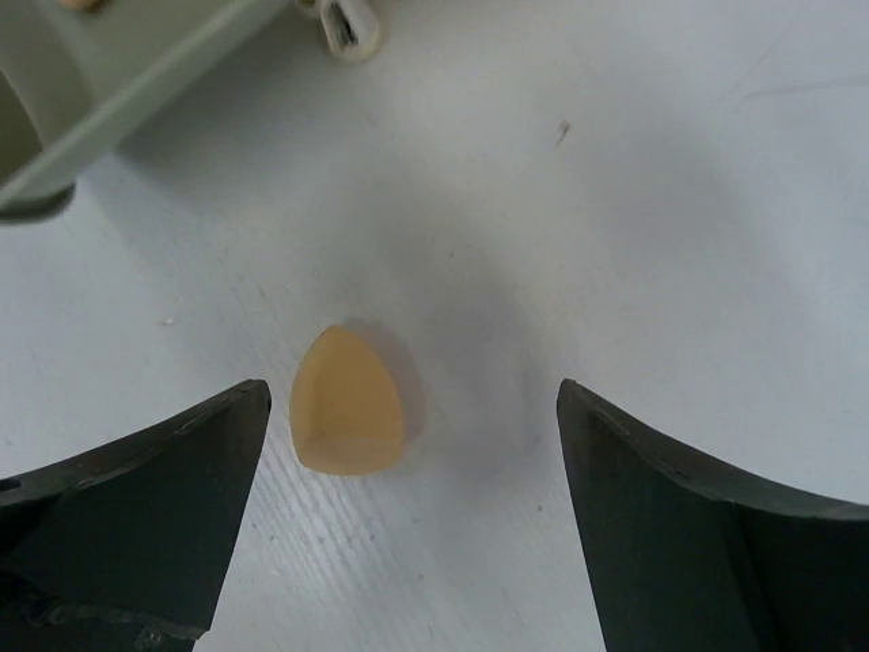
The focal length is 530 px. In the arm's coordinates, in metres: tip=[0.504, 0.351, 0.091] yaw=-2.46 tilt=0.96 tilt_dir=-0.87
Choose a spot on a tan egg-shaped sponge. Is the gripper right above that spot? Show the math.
Tan egg-shaped sponge: pixel (345, 406)
Going straight down, the gripper lands at: (423, 387)
Offset right in the picture ~ -0.024 m
Offset up in the picture ~ -0.005 m
Picture right, in the arm's axes = (cos(yaw), sin(yaw)) = (cos(-2.46), sin(-2.46)) = (-0.777, -0.630)
Picture up, in the arm's axes = (-sin(yaw), cos(yaw)) = (0.630, -0.777)
Move = offset right * picture right + offset up * picture up = -0.024 * (-0.777, -0.630) + (-0.005) * (0.630, -0.777) = (0.015, 0.019) m
Goal = tip + move = (0.504, 0.351) + (0.015, 0.019) = (0.519, 0.370) m
Length of the move = sqrt(0.015**2 + 0.019**2) = 0.024 m
Lined up (within 0.02 m)? 0.024 >= 0.02, so no
